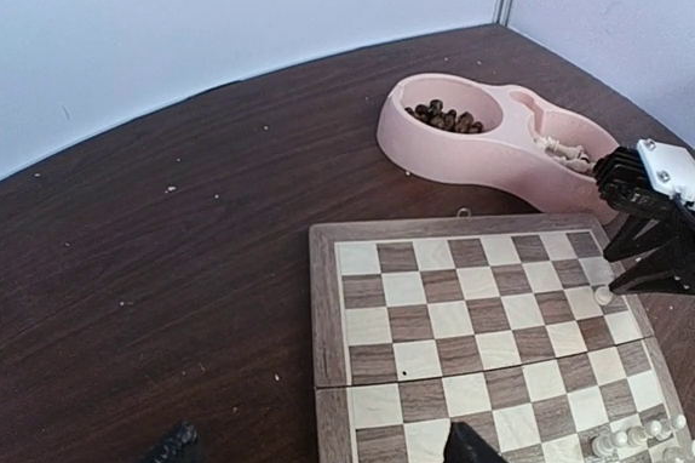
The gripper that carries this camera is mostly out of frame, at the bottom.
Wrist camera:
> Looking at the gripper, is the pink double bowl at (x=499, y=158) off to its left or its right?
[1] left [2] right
2
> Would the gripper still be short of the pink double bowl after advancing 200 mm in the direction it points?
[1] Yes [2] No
1
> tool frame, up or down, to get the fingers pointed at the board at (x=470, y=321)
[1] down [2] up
1
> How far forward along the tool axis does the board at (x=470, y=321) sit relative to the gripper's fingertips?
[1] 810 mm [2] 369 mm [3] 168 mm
3
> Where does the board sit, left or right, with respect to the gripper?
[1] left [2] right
2
